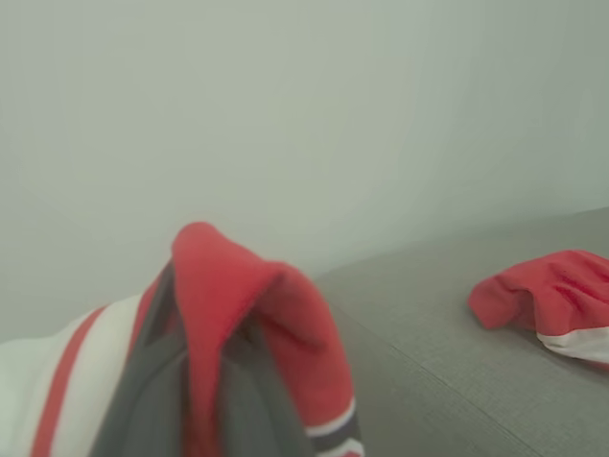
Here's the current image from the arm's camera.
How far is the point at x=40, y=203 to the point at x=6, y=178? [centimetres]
About 5.3 centimetres.
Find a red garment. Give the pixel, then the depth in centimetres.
x=581, y=308, 52.9 centimetres
